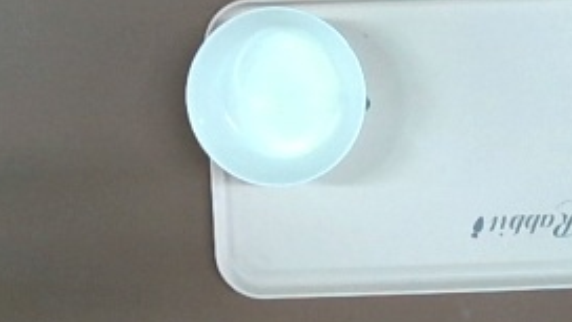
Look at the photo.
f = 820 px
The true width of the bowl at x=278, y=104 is 11.8 centimeters.
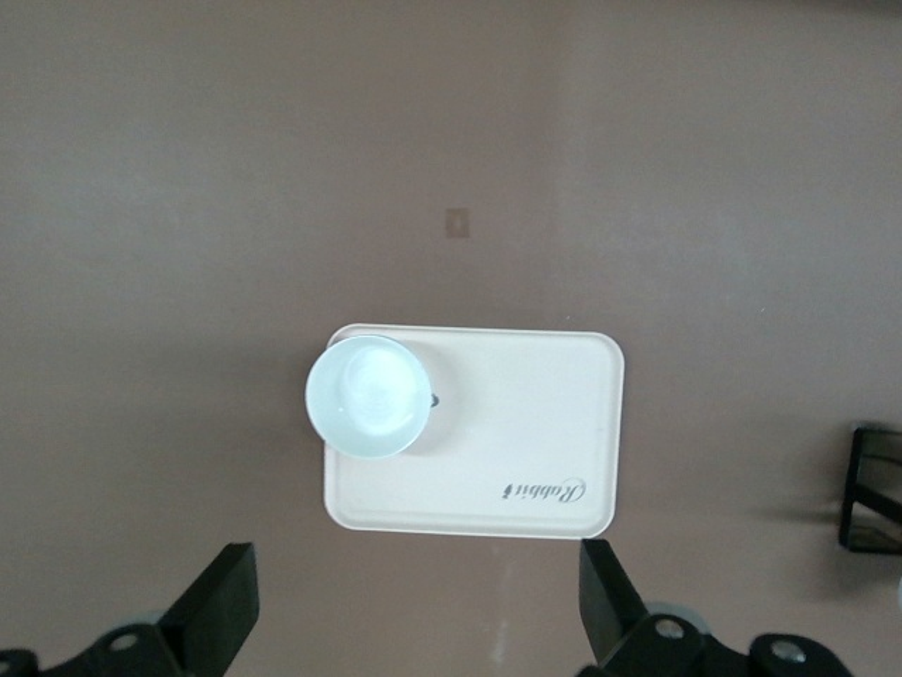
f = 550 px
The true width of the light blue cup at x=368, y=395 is 12.0 centimeters.
